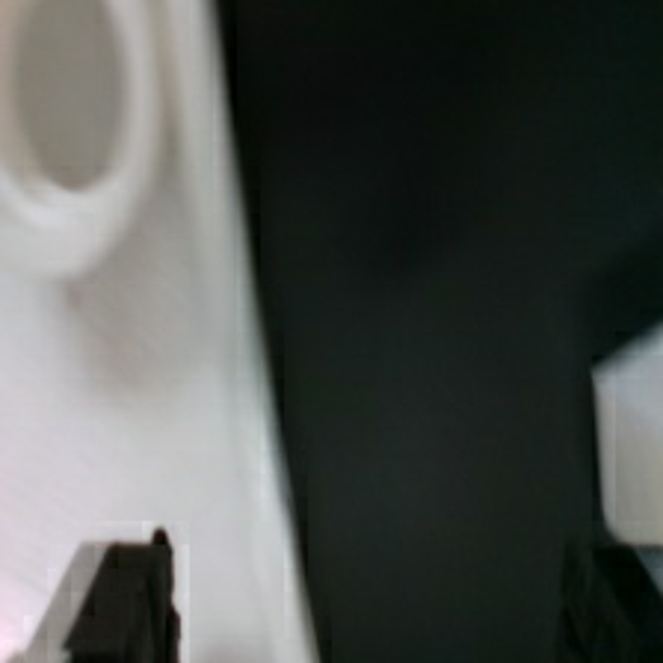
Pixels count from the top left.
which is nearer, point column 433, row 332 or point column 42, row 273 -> point column 42, row 273
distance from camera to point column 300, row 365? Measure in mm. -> 112
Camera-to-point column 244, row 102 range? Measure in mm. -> 110
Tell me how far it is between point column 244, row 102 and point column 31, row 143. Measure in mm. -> 47
